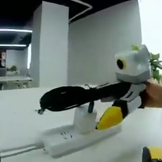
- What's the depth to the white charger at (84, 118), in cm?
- 24.7 cm
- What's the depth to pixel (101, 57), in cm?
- 311.2 cm
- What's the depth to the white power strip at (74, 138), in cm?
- 23.7 cm
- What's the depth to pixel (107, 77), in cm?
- 301.6 cm
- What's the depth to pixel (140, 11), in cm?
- 224.0 cm
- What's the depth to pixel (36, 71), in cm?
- 277.3 cm
